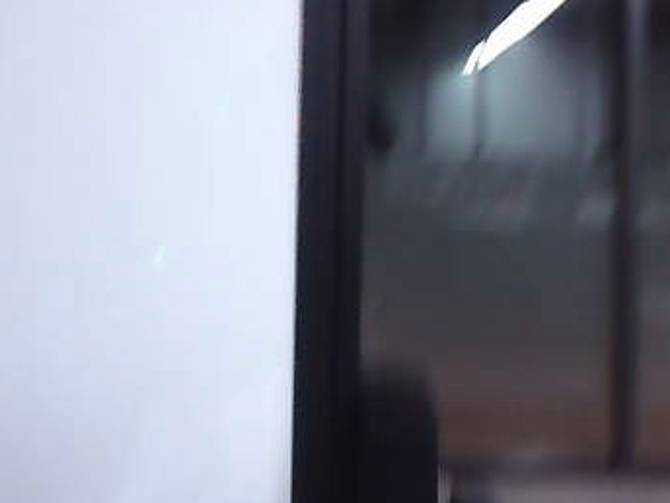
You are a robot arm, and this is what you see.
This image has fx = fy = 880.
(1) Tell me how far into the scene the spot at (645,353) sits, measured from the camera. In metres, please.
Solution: 2.926 metres.
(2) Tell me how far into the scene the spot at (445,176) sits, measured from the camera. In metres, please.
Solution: 2.848 metres.
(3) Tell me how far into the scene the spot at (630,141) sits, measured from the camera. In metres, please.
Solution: 2.838 metres.
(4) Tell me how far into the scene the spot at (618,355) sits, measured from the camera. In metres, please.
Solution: 2.925 metres.
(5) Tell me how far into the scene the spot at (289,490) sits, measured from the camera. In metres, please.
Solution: 0.244 metres.
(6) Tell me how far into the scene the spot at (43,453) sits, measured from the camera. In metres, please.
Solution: 0.235 metres.
